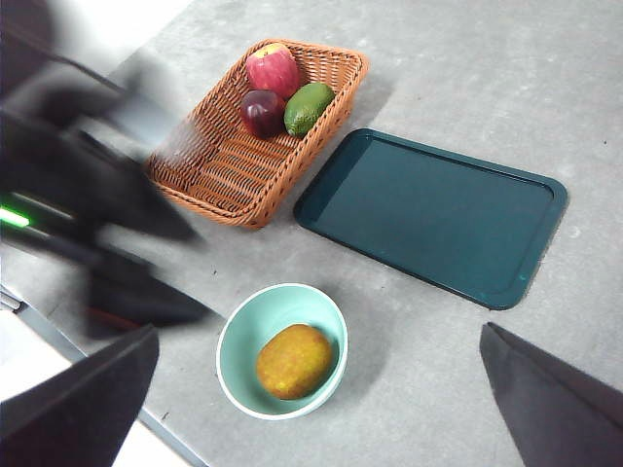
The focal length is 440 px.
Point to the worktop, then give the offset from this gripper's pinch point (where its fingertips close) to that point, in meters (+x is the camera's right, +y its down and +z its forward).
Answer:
[467, 58], offset (0.203, -0.268, 0.484)

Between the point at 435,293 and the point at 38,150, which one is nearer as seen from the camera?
the point at 38,150

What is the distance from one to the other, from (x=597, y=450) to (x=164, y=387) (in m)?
0.443

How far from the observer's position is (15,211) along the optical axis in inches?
8.44

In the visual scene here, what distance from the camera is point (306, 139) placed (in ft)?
1.655

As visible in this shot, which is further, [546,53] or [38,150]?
[546,53]

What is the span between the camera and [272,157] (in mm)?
578

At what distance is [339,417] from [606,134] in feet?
1.361

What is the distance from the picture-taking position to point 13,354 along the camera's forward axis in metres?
0.520

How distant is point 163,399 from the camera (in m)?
0.443

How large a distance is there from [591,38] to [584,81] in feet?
0.275

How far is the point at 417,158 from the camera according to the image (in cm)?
52.7

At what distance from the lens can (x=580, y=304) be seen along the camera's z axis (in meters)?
0.394

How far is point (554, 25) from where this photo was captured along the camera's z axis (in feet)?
1.968

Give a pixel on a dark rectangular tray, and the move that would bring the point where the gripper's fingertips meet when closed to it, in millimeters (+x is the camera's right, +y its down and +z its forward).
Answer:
[433, 215], offset (123, -48, 354)

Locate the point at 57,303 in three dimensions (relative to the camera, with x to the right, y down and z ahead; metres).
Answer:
(-0.322, 0.088, 0.543)

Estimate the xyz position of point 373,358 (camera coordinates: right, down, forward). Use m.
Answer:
(0.051, 0.119, 0.414)

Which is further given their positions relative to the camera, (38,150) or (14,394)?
(14,394)

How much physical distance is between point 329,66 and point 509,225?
318 millimetres
